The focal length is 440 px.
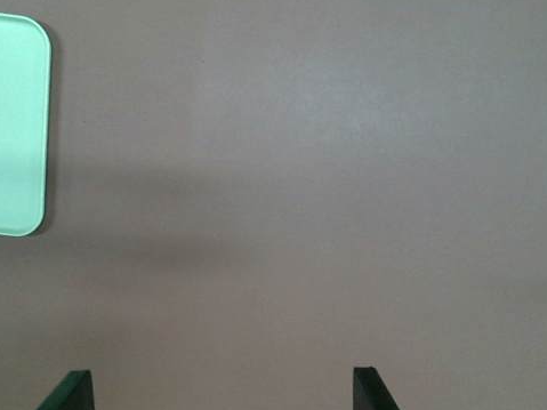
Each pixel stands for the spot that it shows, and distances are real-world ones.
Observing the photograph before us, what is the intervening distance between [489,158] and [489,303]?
0.633 feet

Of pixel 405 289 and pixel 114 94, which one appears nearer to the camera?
pixel 114 94

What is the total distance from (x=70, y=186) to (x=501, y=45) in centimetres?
55.8

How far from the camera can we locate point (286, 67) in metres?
0.537

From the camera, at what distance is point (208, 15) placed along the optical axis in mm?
523

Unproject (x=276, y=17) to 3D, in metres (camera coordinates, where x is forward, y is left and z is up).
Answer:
(0.527, -0.004, 0.222)

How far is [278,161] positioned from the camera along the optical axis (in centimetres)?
55.4

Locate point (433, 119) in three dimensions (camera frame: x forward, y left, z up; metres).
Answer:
(0.556, -0.197, 0.106)

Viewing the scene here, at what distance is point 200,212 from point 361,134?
224mm

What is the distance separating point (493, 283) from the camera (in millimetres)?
593

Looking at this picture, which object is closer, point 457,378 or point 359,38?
point 359,38

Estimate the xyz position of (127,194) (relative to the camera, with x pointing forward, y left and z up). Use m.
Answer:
(0.550, 0.185, 0.013)

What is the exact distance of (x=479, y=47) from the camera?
0.545 meters

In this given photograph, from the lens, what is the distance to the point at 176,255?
56.5 cm

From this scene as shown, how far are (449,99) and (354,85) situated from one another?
0.119 meters

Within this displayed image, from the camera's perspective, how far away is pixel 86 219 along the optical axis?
55.2 centimetres

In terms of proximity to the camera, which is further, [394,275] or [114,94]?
[394,275]

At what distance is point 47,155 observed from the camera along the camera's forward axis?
537 mm

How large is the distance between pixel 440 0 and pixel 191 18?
0.970ft

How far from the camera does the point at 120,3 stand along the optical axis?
515mm

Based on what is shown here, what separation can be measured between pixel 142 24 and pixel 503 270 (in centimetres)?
55.2
